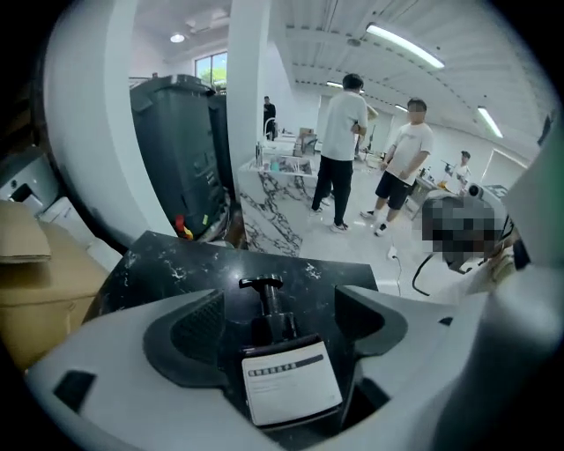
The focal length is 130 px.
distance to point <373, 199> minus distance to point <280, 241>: 1.047 m
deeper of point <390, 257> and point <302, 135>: Point <302, 135>
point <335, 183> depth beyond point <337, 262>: 1.048 m
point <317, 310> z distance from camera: 0.155 m
